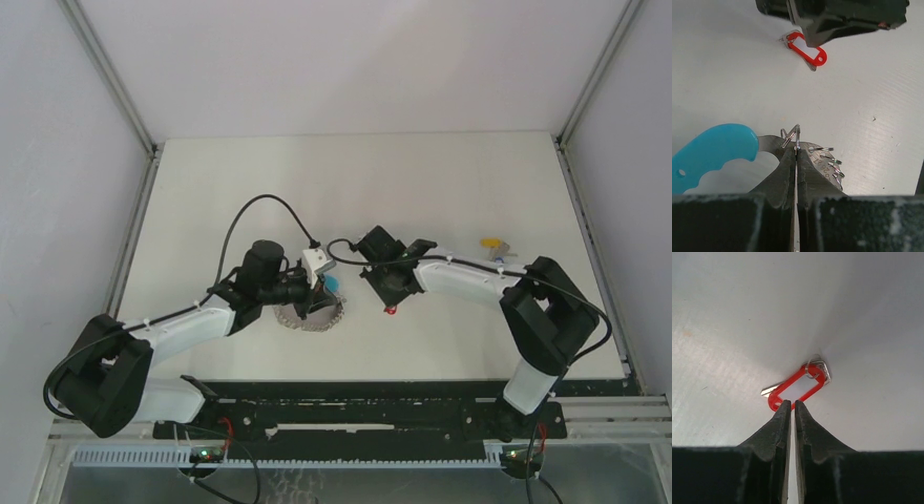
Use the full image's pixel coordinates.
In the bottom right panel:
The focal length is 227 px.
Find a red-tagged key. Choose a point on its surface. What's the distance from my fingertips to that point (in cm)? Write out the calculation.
Where the fingertips would meet: pixel (791, 404), depth ≈ 14.9 cm
Red-tagged key: pixel (798, 387), depth ≈ 17.1 cm
Ahead = object depth - fingertip depth = 17.1 - 14.9 = 2.2 cm
Right of the fingertips ≈ 0.5 cm
Down from the fingertips ≈ -1.0 cm
Distance = √(ahead² + right² + down²) = √(2.2² + 0.5² + (-1.0)²) = 2.5 cm
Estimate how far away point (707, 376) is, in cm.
16.0
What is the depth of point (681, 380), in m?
0.160
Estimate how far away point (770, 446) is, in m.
0.076
